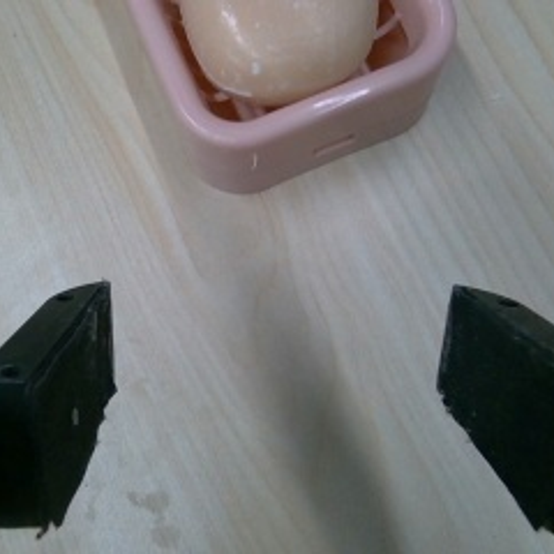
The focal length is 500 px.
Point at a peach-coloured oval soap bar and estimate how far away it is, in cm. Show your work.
Location: (278, 49)
Edge pixels: (195, 53), (368, 53)
Apparent size = 368 - 195 = 173 px
Physical size ~ 4.8 cm
Distance = focal length * physical size / apparent size = 500 * 4.8 / 173 = 13.9 cm
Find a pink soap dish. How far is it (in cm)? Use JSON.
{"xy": [250, 144], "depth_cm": 13.6}
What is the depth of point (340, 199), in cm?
16.5
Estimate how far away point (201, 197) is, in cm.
17.0
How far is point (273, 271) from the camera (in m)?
0.163
